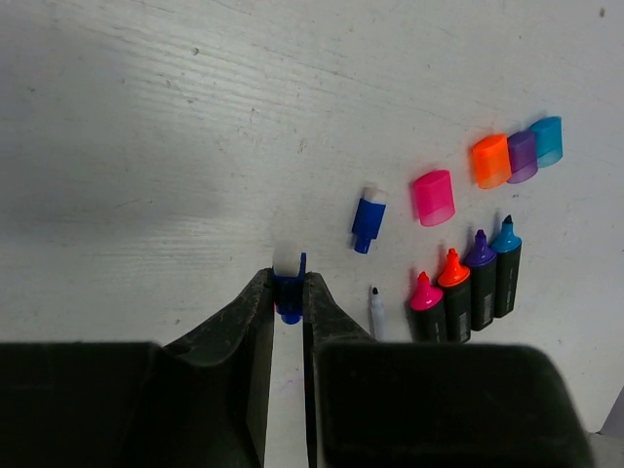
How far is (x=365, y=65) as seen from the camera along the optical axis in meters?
0.21

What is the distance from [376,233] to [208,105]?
123mm

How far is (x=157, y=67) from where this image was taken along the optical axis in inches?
6.49

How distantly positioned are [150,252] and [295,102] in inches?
4.17

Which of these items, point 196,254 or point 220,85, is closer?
point 220,85

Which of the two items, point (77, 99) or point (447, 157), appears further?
point (447, 157)

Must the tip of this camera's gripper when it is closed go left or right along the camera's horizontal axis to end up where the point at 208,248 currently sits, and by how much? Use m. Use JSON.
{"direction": "left", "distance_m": 0.046}

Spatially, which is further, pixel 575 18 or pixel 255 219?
pixel 575 18

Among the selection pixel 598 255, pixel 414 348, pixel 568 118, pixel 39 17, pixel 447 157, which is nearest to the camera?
pixel 414 348

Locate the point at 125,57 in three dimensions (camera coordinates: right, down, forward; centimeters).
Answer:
(-7.5, -7.5, 15.8)

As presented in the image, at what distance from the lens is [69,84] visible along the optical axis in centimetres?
15.3

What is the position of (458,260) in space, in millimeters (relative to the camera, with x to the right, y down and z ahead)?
(121, 18, 300)

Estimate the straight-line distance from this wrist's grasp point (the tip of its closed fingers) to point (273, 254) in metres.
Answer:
0.07

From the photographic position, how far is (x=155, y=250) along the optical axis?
0.631 ft

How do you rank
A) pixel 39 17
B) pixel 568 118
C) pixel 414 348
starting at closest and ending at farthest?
pixel 414 348, pixel 39 17, pixel 568 118

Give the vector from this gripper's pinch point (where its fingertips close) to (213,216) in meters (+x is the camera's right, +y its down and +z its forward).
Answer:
(-0.042, -0.028, 0.050)

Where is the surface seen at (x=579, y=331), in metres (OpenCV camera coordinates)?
(0.321, 0.110, 0.442)

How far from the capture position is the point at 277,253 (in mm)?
225

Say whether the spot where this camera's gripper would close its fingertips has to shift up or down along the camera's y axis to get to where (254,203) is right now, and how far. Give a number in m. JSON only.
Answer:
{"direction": "up", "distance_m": 0.035}

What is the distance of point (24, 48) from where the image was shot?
0.14 meters

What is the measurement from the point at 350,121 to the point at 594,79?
0.23m

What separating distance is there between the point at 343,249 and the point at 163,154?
0.12m

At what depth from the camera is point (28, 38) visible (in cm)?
14.3

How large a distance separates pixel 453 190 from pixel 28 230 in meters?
0.25

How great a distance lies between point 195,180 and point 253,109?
4.5cm

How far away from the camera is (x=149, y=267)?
0.19 meters

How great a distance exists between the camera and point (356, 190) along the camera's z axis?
0.23 meters
